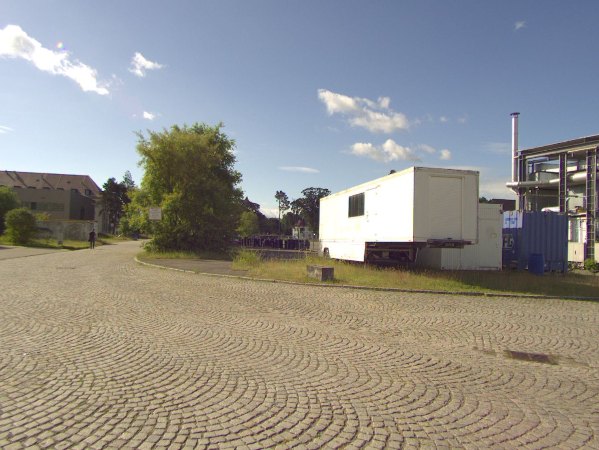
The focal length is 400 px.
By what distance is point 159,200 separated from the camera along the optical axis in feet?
85.8

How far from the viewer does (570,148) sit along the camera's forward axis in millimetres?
23125

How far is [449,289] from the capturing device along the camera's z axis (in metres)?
12.3

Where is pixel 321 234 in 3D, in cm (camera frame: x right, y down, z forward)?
(119, 55, 2290)

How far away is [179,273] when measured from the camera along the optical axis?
1446 cm

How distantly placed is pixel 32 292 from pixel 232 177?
85.8 ft

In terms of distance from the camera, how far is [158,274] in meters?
13.9

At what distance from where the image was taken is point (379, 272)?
47.2ft

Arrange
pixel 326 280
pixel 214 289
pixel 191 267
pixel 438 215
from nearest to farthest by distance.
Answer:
pixel 214 289, pixel 326 280, pixel 438 215, pixel 191 267

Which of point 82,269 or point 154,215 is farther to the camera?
point 154,215

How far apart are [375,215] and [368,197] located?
0.98 m

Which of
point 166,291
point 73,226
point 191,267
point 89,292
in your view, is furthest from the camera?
point 73,226

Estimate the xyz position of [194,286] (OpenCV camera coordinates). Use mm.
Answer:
(-3137, 1738, 11609)

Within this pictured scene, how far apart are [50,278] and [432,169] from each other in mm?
12598

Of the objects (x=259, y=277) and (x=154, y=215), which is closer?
(x=259, y=277)

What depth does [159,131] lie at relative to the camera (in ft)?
81.1

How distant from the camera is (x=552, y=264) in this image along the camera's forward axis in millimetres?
19470

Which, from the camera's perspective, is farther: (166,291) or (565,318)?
(166,291)

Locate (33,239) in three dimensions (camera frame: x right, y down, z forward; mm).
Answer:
(-23201, 1204, 32954)

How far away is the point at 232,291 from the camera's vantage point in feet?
35.4

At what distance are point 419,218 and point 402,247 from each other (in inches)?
182

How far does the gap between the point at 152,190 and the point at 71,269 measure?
14411 mm

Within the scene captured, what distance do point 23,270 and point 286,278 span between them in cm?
906
